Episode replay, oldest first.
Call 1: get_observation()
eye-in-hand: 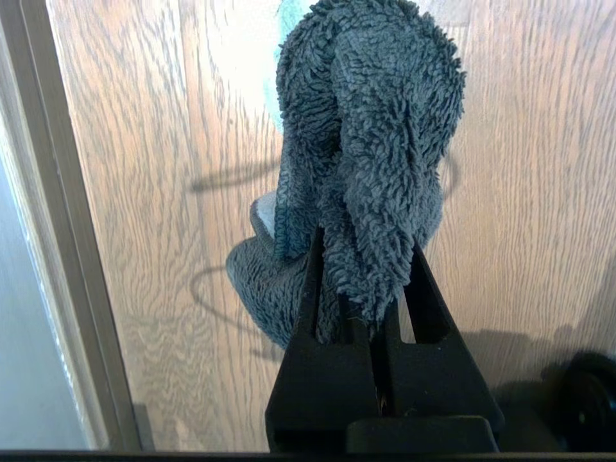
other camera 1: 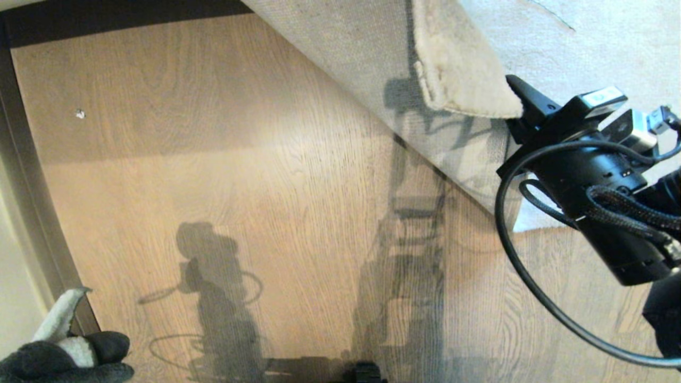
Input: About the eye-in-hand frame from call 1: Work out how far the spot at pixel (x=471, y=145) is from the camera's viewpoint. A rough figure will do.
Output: 40 centimeters
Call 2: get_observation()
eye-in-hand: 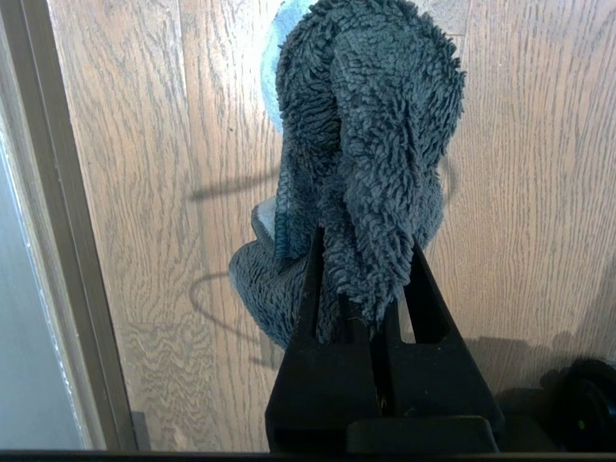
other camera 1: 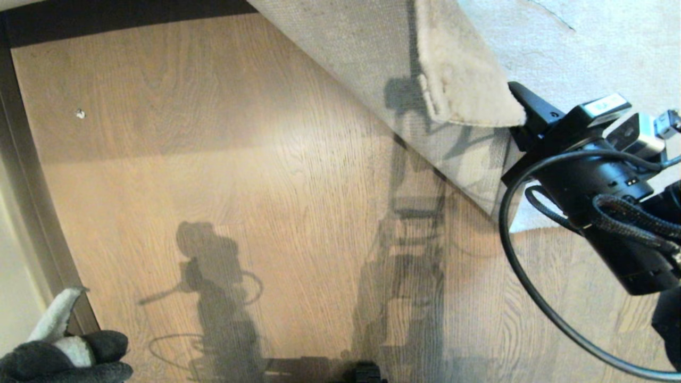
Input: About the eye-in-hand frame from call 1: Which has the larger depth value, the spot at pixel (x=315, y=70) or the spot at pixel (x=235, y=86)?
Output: The spot at pixel (x=235, y=86)
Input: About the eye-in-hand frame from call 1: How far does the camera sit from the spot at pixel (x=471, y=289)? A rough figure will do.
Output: 46 centimeters
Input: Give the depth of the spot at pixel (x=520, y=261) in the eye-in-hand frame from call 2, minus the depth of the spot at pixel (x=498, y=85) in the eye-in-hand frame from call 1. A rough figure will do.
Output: 7 centimeters
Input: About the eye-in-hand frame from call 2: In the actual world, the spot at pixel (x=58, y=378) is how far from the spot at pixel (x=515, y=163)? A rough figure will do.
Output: 52 centimeters
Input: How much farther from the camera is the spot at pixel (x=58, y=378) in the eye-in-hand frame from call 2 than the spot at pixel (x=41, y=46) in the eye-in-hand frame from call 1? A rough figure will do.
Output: 8 centimeters
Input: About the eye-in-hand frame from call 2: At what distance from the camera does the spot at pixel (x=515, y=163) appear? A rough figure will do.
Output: 41 centimeters
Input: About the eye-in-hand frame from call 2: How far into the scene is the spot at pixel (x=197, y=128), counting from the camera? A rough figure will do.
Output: 41 centimeters
